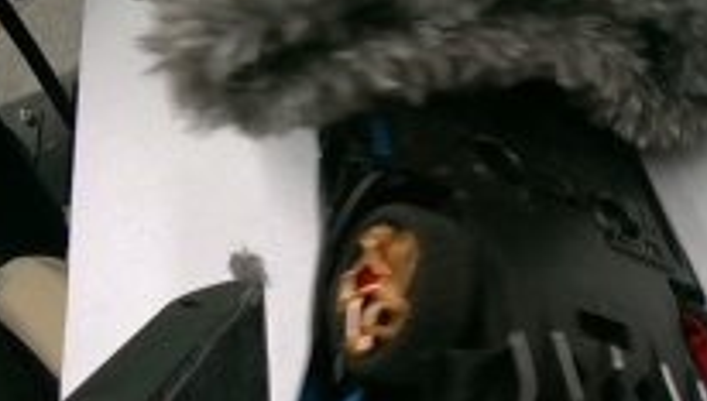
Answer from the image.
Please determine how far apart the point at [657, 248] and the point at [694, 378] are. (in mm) approx. 27 mm
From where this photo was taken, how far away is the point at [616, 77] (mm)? approx. 127 mm
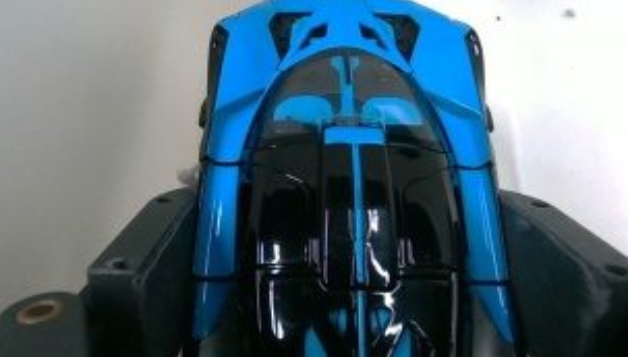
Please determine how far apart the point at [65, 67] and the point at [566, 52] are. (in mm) approx. 211 mm
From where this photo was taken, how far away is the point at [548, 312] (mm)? approx. 68 mm
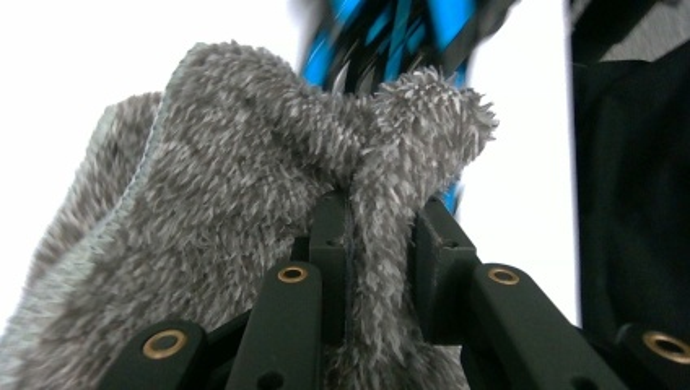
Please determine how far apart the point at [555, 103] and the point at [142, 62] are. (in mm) approx. 186 mm
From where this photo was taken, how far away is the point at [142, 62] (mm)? approx. 151 mm
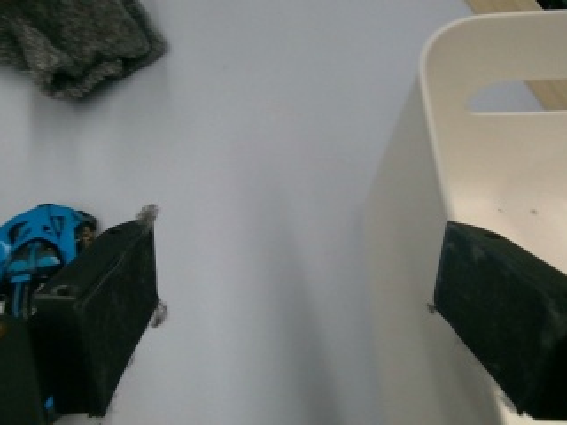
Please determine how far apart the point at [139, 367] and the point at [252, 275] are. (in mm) approx. 94 mm
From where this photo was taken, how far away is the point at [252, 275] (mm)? approx. 268 mm
